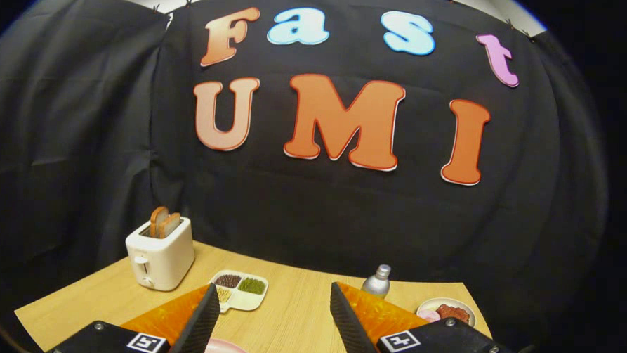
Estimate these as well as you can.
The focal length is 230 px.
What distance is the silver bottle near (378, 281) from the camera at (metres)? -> The silver bottle near (378, 281) is at a depth of 0.416 metres.
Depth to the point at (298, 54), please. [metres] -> In camera coordinates, the point at (298, 54) has a depth of 0.675 metres.
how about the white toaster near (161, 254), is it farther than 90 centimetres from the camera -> no
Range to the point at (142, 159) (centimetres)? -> Relative to the camera, the point at (142, 159) sits at a depth of 81.7 centimetres.
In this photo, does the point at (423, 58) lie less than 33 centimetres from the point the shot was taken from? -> no
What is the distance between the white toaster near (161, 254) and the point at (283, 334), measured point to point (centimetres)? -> Straight-line distance, the white toaster near (161, 254) to the point at (283, 334): 35.2 centimetres.
